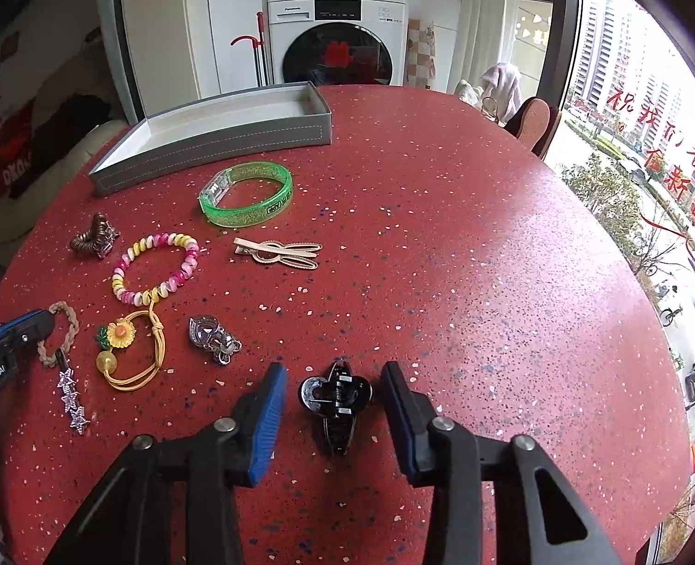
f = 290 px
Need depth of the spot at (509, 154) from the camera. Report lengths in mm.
308mm.

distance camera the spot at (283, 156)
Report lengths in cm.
26.2cm.

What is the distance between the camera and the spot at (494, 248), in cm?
18.8cm.

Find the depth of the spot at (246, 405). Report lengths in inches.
3.3in.

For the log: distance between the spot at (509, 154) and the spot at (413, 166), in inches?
6.7in.

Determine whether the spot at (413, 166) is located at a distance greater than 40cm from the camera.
No.

